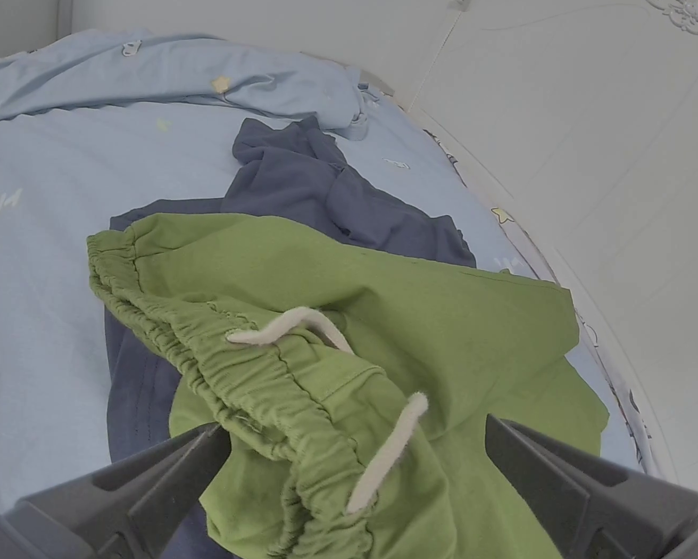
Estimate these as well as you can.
distance from camera to the spot at (549, 97)? Use a full sentence.
The spot at (549, 97) appears at a camera distance of 39.8 cm.
please estimate depth for the spot at (148, 232)
Use a full sentence.
The camera sees the spot at (148, 232) at a depth of 14.4 cm.
Looking at this photo, what's the depth of the spot at (374, 48)? Use a full sentence.
From where the picture was taken, the spot at (374, 48) is about 115.8 cm away.
Taking 13 cm as the threshold, is the spot at (174, 187) beyond it from the camera? Yes or no?
yes
Does the camera see the spot at (433, 235) from a shorter distance than the spot at (263, 107)? Yes or no?
yes
What's the distance to the spot at (573, 183) from the camera position? Use a full sentence.
The camera is separated from the spot at (573, 183) by 37.8 cm.
